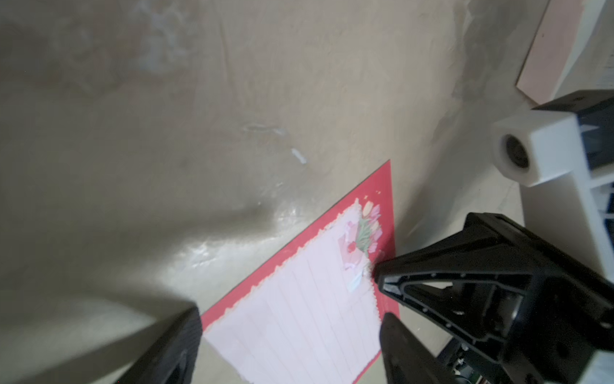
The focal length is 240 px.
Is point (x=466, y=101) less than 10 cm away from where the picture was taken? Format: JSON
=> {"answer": false}
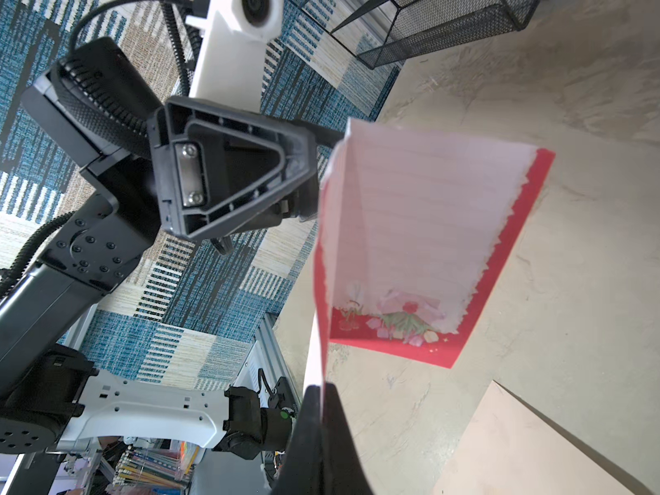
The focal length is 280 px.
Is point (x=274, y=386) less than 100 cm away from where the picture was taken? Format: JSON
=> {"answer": true}
